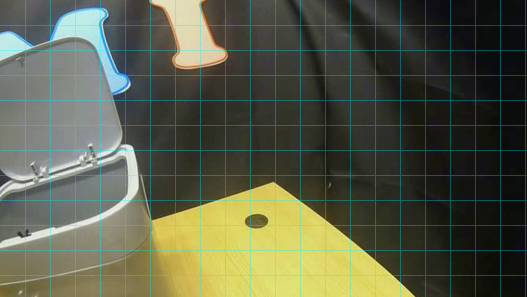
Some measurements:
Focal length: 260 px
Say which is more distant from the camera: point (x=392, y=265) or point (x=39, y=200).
Point (x=392, y=265).
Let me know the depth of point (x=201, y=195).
Roughly 706 mm.
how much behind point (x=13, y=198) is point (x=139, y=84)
Roughly 339 mm.
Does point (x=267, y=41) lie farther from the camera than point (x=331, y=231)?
Yep.
